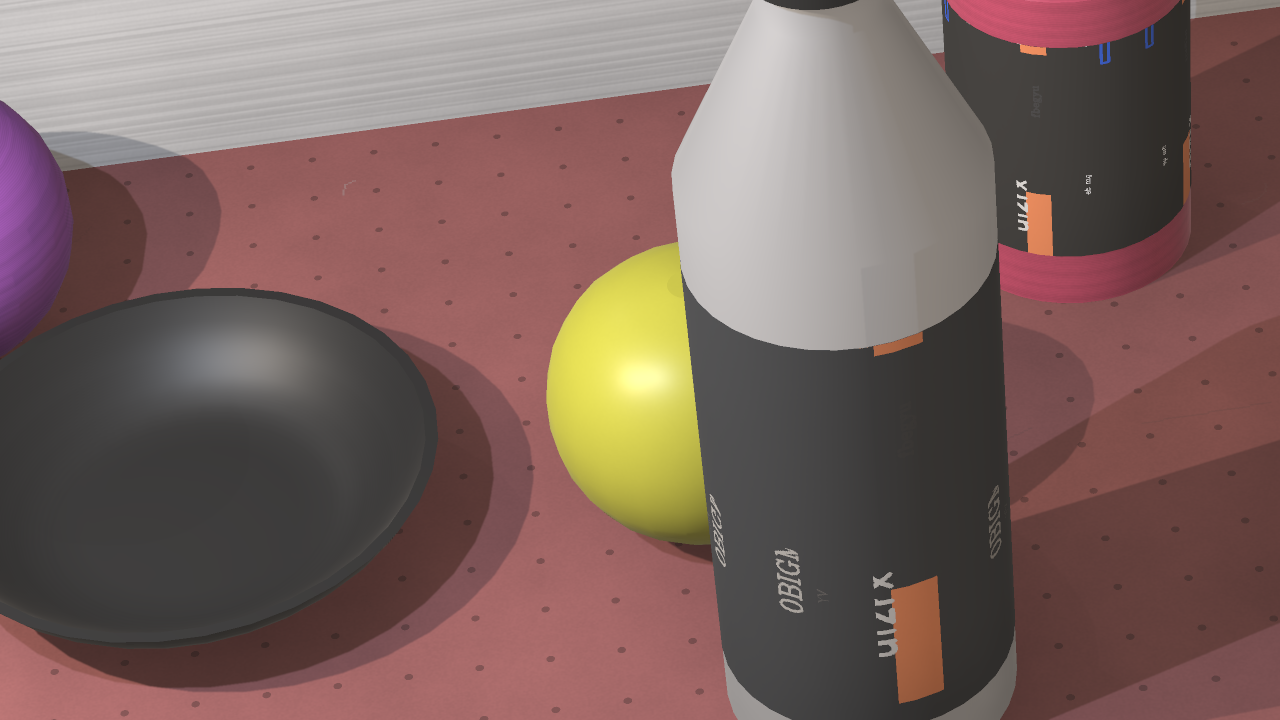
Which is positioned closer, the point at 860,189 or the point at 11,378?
the point at 860,189

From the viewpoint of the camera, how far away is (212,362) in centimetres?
103.2

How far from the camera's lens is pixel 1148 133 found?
1.010 meters

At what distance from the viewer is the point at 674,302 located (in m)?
0.950

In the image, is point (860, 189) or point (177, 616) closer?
point (860, 189)

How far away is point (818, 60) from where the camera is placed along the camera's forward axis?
0.817m

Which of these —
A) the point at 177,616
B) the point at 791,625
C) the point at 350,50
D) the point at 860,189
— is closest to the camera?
the point at 860,189

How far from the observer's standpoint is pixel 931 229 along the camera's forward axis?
0.831m

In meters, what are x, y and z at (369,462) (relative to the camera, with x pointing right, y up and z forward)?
(-0.064, -0.024, 1.003)

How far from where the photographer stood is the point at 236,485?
1.009m

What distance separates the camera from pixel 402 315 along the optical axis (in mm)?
1057

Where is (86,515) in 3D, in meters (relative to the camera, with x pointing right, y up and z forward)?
(-0.132, -0.037, 1.006)

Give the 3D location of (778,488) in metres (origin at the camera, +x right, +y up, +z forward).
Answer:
(0.029, -0.027, 0.872)

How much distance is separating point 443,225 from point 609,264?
1.87 inches

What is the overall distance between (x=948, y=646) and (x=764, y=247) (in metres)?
0.118

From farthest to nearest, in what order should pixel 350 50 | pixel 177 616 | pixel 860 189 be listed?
pixel 350 50, pixel 177 616, pixel 860 189

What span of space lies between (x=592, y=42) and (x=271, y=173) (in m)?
0.091

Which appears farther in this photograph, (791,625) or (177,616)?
(177,616)

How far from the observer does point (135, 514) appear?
1004mm

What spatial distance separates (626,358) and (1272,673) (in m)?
0.160

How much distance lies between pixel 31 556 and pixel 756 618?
19.0cm

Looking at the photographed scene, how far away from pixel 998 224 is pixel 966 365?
0.175 m

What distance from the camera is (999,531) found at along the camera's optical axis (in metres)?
0.901
